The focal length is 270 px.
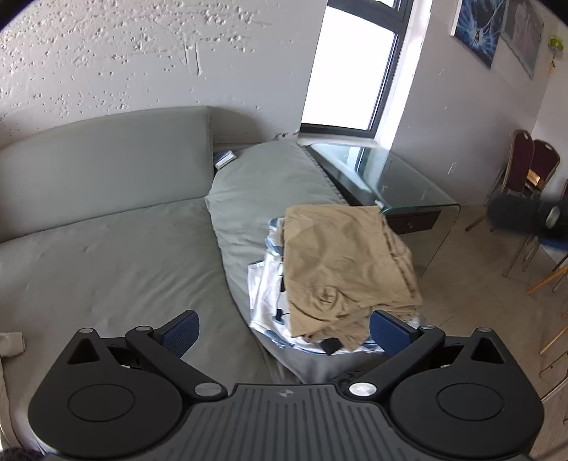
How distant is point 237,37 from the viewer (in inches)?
22.87

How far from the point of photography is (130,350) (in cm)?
7.8

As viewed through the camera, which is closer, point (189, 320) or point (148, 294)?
point (189, 320)

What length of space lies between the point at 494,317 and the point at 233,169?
139.5 cm

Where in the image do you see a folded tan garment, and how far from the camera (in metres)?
(346, 264), 0.393 metres

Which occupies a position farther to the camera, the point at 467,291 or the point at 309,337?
the point at 467,291

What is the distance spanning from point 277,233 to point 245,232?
3.51 inches

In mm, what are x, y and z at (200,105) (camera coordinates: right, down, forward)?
(-265, -445, 691)

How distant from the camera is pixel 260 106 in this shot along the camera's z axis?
0.78 meters

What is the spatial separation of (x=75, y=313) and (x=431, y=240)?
45.97 inches

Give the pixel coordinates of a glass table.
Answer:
[401,184]

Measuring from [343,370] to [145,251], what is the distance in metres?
0.45

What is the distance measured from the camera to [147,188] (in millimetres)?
634

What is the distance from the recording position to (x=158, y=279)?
0.46 m

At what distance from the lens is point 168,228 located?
0.58 m

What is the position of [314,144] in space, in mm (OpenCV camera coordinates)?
(113, -424, 1000)

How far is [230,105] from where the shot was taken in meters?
0.74

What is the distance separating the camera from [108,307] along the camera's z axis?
38.4 cm

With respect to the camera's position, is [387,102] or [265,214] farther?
[387,102]

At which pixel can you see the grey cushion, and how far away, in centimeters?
[270,184], 63.0 centimeters
